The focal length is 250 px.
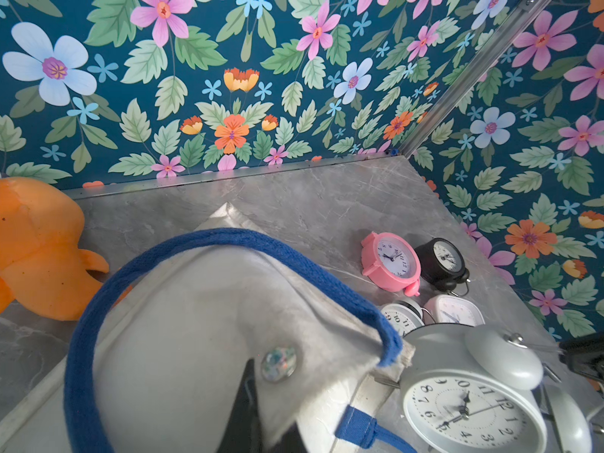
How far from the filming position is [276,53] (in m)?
0.415

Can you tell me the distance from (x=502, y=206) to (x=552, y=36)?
345 mm

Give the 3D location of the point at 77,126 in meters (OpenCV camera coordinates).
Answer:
(-0.330, -0.138, 0.329)

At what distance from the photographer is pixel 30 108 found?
0.283m

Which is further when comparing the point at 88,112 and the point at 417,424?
the point at 88,112

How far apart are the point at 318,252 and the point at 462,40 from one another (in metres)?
0.555

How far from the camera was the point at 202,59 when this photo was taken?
35.8 cm

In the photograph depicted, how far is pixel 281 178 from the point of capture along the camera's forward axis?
1.923ft

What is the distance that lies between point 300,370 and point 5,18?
419 millimetres

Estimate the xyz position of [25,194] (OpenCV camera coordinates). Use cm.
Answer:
(-32.6, -3.5, 25.5)

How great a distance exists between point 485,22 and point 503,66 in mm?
115

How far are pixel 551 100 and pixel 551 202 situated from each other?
0.207 m

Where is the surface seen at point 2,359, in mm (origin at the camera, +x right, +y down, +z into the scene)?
(-347, 145, 244)

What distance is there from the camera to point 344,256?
53.4cm

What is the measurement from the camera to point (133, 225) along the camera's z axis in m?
0.389

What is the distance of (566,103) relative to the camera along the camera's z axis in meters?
0.614

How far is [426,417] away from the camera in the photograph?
256 millimetres

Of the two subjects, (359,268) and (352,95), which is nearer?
(359,268)

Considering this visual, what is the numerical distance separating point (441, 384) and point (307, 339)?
0.197m

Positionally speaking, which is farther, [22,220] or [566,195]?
[566,195]

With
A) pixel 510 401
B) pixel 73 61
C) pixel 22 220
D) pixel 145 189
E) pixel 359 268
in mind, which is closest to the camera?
pixel 510 401

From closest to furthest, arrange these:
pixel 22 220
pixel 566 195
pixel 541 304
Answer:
pixel 22 220, pixel 566 195, pixel 541 304

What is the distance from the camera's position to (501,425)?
239 millimetres
